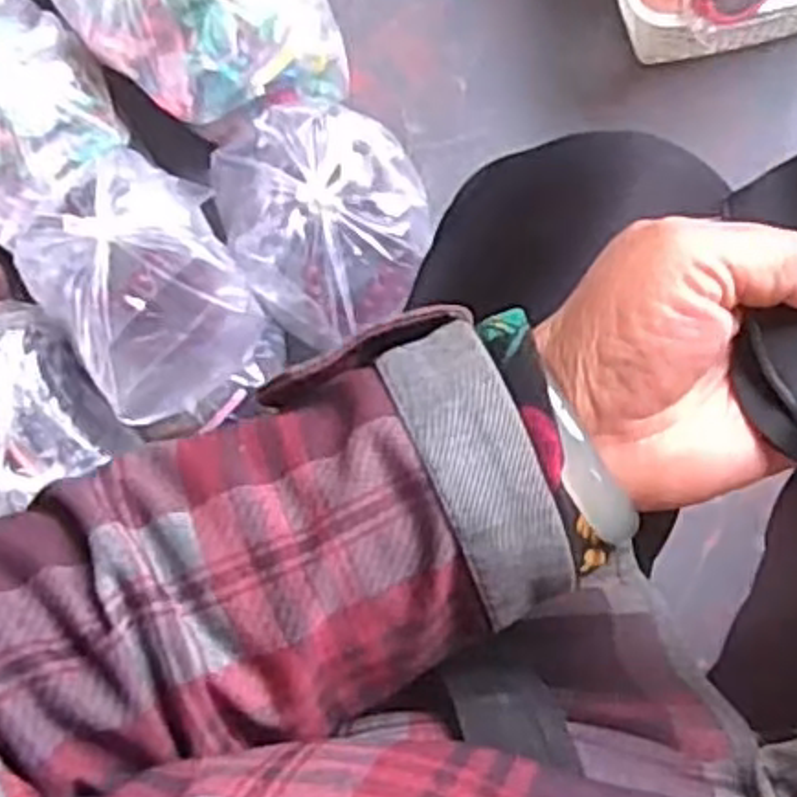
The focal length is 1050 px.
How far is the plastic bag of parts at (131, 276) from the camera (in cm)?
67.4
